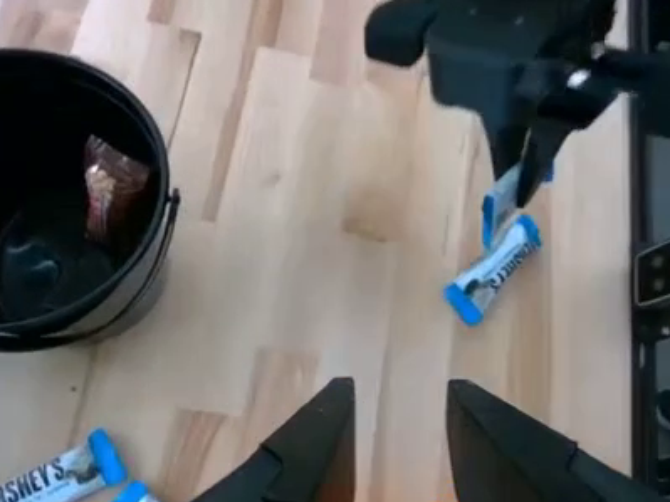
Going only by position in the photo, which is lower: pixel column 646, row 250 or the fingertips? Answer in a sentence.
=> The fingertips are lower in the photo.
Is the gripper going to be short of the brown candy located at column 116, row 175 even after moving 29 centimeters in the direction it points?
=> no
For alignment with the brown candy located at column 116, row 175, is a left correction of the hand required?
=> yes
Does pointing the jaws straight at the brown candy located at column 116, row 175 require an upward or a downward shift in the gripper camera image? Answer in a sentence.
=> Seen from the hand camera, aiming at the brown candy located at column 116, row 175 calls for a shift up.
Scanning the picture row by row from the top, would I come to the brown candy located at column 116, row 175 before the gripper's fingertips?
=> Yes.
